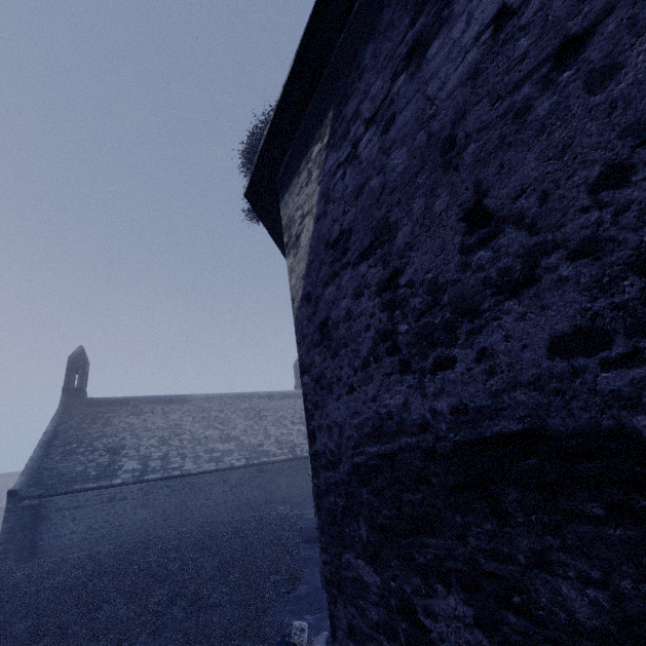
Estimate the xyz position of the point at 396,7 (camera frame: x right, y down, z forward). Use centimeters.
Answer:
(73, -310, 322)

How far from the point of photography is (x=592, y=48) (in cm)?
175

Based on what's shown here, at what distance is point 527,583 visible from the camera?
1901 millimetres

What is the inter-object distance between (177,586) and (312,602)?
10.6ft

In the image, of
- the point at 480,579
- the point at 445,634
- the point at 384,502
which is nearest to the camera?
the point at 480,579

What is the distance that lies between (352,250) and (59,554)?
21.9 m

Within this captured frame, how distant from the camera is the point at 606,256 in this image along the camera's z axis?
166 cm

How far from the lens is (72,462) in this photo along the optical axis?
18.8 metres

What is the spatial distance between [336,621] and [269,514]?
15428mm

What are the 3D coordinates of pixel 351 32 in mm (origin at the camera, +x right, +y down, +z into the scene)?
(351, -3530, 3974)

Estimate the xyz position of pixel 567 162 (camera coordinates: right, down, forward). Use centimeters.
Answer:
(136, -89, 182)

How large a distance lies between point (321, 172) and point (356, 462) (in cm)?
366

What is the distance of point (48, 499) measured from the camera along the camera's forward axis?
54.9 ft

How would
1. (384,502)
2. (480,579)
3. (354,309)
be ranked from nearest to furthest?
(480,579) < (384,502) < (354,309)

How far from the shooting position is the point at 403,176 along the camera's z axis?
9.82 feet

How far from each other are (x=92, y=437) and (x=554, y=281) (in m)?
26.0

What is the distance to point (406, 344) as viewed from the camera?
9.29 ft

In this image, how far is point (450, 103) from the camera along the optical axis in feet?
8.39

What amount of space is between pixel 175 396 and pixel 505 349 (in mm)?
29033

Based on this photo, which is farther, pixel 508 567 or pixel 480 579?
pixel 480 579

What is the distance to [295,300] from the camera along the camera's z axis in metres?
4.99

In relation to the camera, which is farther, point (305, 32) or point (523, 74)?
point (305, 32)

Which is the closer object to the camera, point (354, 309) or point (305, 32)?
point (354, 309)
